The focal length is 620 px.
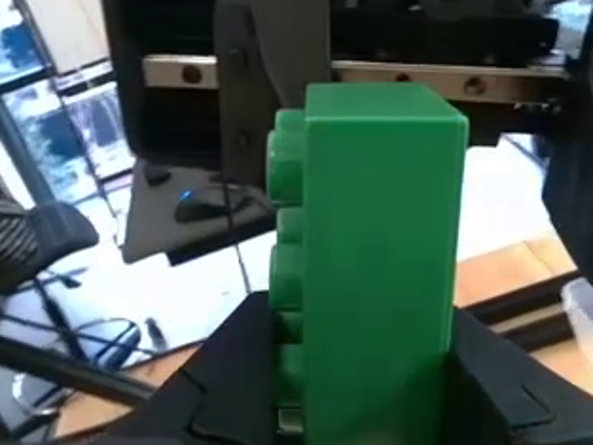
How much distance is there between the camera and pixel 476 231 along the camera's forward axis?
0.813m

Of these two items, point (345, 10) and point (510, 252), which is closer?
point (345, 10)

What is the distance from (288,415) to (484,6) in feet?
0.387

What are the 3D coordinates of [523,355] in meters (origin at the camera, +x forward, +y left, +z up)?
(0.079, -0.029, -0.017)

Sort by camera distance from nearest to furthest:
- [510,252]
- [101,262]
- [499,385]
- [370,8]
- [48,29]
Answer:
[499,385]
[370,8]
[510,252]
[101,262]
[48,29]

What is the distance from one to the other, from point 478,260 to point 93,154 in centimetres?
272.4

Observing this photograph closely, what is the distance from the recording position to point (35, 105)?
3.115 metres

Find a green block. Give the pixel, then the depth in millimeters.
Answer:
(374, 305), 80 millimeters

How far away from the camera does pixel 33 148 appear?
10.628 ft

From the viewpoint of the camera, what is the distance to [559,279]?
2.148 ft

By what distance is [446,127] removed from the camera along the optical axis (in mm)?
74

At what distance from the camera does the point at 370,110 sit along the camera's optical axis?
0.078 meters

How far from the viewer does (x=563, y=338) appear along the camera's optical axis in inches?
23.85

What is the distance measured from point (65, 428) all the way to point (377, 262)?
0.710 m

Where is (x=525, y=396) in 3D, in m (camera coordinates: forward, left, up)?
(0.068, -0.025, -0.019)

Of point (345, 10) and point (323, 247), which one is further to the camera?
point (345, 10)

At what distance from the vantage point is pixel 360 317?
0.265ft
